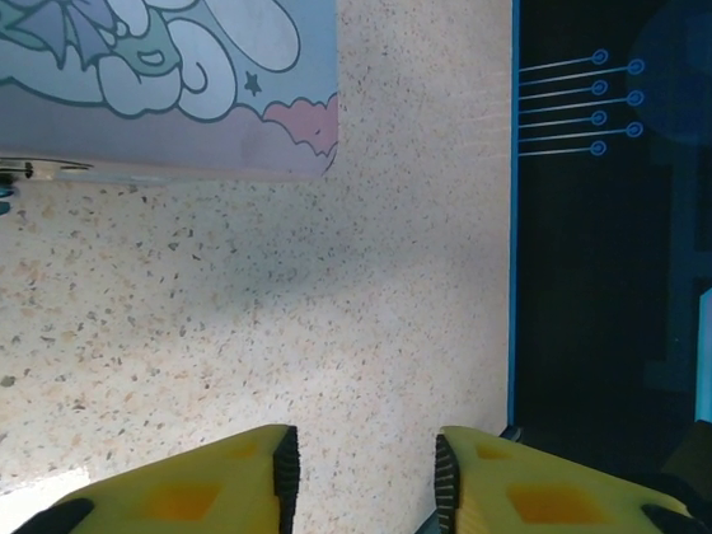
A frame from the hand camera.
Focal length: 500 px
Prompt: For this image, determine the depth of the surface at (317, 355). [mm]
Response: 273 millimetres.

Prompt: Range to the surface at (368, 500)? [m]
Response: 0.33 metres.

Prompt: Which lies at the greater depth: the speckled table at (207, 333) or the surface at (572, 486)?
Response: The speckled table at (207, 333).

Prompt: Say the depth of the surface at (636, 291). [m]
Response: 0.59 metres.

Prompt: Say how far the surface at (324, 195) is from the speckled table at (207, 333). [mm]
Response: 107 millimetres.

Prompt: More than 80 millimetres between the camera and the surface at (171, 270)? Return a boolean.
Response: True

